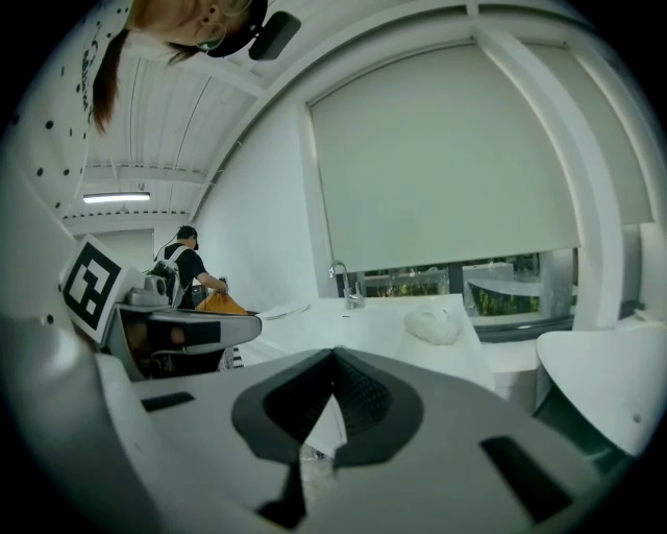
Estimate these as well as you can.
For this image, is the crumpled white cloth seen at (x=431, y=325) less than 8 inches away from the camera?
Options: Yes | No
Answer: No
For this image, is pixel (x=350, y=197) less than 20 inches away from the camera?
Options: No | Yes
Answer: No
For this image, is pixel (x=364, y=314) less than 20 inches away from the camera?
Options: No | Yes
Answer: No
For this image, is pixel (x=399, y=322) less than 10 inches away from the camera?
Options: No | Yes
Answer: No
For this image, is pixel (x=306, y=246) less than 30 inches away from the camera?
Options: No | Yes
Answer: No
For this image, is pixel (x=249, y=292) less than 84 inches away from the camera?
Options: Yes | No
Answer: Yes
